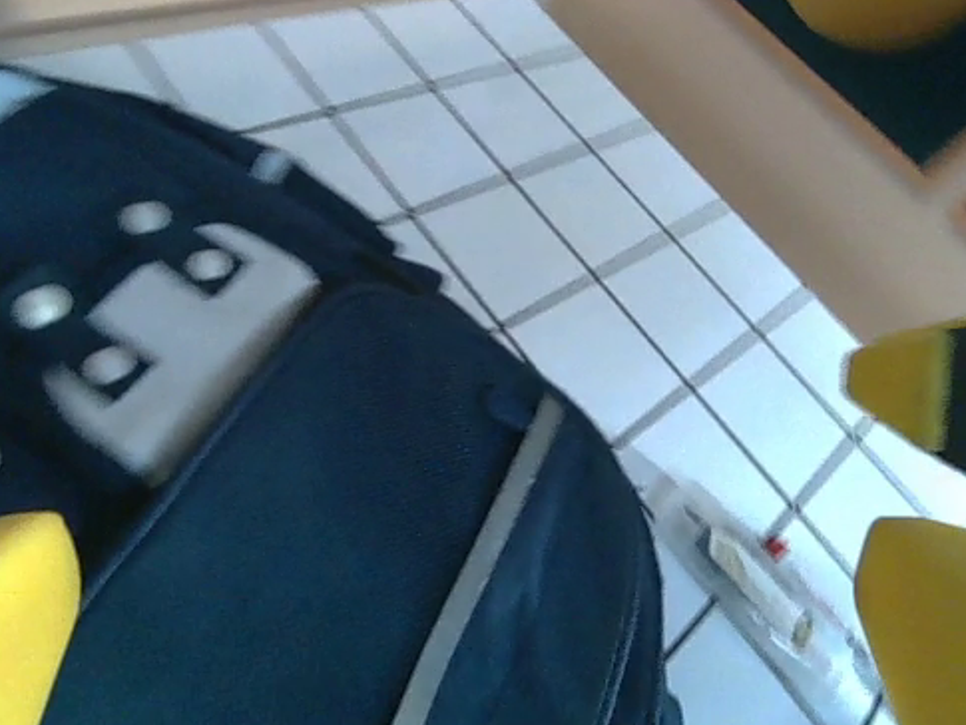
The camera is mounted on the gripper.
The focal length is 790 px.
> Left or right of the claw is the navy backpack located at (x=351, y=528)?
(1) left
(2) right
(1)
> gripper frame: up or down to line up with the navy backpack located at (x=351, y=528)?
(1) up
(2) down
(2)
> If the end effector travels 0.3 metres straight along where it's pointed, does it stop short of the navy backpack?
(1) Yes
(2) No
(2)
